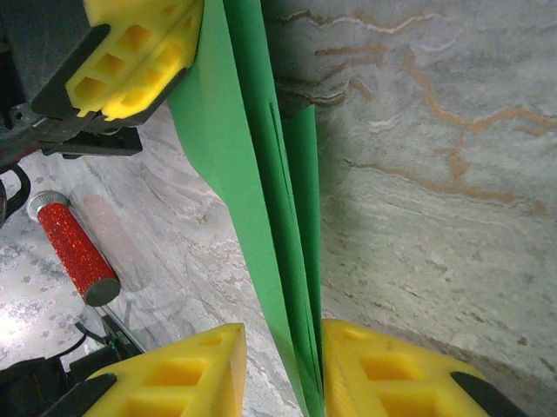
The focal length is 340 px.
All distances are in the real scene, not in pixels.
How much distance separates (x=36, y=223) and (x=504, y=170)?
29.36 inches

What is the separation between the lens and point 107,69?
109 millimetres

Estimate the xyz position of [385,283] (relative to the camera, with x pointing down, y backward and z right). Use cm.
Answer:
(2.2, -9.9, 3.1)

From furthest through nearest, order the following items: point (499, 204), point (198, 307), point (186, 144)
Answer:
point (198, 307), point (186, 144), point (499, 204)

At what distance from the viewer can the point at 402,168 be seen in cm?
8.5

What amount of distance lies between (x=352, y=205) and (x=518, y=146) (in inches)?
1.75

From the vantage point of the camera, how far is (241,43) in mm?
97

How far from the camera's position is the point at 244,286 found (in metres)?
0.165

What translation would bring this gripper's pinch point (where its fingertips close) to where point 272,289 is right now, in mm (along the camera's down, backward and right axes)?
(-10, -12, -3)

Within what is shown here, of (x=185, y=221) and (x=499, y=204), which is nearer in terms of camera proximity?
(x=499, y=204)

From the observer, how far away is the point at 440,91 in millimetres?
74

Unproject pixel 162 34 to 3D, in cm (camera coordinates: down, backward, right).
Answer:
(-5.5, -10.5, -3.7)

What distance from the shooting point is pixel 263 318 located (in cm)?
15.9

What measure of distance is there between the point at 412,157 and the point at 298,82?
1.68 inches

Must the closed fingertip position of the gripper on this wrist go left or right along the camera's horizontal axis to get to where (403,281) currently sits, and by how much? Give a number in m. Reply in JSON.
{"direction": "right", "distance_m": 0.033}

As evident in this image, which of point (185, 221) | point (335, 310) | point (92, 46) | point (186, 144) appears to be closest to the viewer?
point (92, 46)

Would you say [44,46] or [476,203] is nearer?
[476,203]

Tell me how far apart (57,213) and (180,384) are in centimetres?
47.2

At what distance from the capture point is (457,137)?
74 mm

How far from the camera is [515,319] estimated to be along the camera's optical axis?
74mm

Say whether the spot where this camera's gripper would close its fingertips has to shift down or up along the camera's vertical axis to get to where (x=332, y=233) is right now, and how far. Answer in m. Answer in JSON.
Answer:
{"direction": "up", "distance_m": 0.027}

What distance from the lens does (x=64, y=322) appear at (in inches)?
26.43

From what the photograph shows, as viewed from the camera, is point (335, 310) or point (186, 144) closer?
point (335, 310)

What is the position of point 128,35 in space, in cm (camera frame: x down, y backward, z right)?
(-5.3, -10.3, -4.6)

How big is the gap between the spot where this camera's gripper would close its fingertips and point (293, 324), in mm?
8

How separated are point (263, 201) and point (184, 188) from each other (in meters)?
0.099

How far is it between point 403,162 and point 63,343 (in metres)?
0.801
